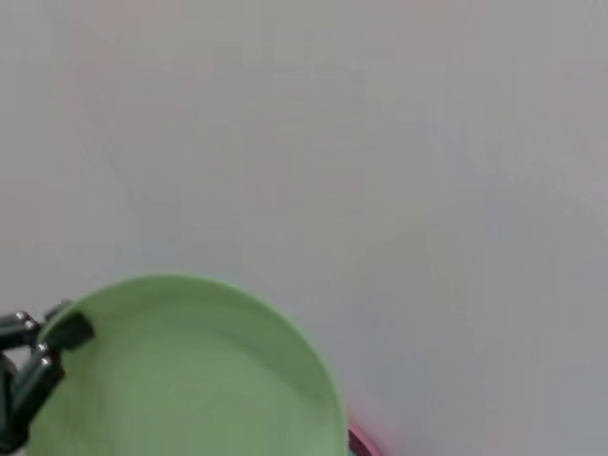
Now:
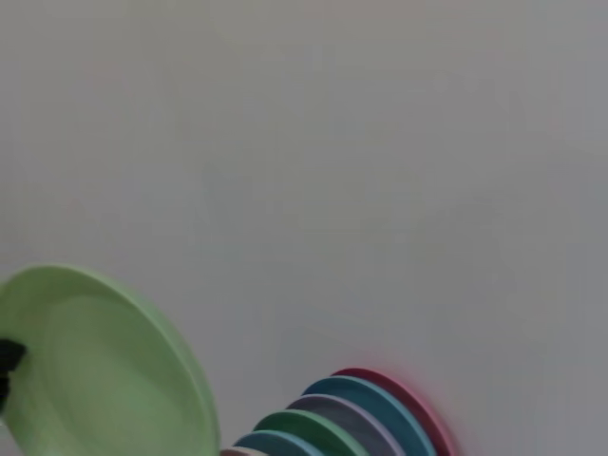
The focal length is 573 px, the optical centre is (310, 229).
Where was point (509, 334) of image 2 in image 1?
[444, 367]
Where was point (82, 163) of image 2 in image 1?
[6, 197]
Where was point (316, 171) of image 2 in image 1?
[251, 206]
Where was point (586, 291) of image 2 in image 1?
[514, 324]
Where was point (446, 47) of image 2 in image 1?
[374, 86]
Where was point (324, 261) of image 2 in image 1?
[261, 297]
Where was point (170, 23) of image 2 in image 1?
[96, 54]
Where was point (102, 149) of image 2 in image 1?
[27, 182]
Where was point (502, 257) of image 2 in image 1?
[434, 292]
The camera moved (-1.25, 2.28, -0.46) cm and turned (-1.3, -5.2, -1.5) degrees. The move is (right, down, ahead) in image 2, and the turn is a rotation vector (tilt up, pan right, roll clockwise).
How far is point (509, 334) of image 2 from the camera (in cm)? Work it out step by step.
Same point in image 1: (444, 367)
Lens distortion: small
Without the rotation = (444, 367) rotated by (1.3, 5.2, 1.5) degrees = (496, 361)
Parallax in y = 361 - 334 = 27 px
Pixels from centre = 361 - 229 = 132 px
Depth = (focal length × move down - pixels from centre × move ahead) / parallax = (573 × 2.28 - 132 × (-0.46)) / 27 = (1306.44 - (-60.72)) / 27 = 1367.16 / 27 = 50.6 cm
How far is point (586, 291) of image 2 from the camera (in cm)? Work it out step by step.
Same point in image 1: (514, 324)
Lens distortion: small
Without the rotation = (514, 324) rotated by (1.3, 5.2, 1.5) degrees = (571, 320)
Parallax in y = 320 - 291 = 29 px
Pixels from centre = 320 - 229 = 91 px
Depth = (focal length × move down - pixels from centre × move ahead) / parallax = (573 × 2.28 - 91 × (-0.46)) / 29 = (1306.44 - (-41.86)) / 29 = 1348.3 / 29 = 46.5 cm
